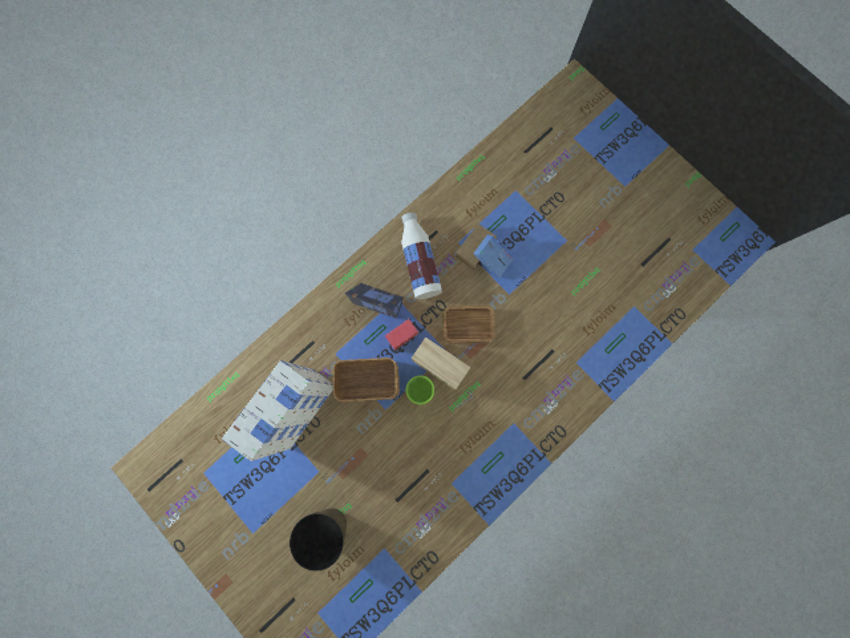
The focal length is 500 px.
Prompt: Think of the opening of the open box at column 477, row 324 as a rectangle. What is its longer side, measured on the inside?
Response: About 0.09 metres.

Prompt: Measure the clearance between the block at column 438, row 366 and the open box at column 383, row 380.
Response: About 0.03 metres.

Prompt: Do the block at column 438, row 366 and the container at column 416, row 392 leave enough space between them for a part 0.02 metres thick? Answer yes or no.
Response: No.

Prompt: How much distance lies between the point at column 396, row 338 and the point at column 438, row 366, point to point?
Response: About 0.11 metres.

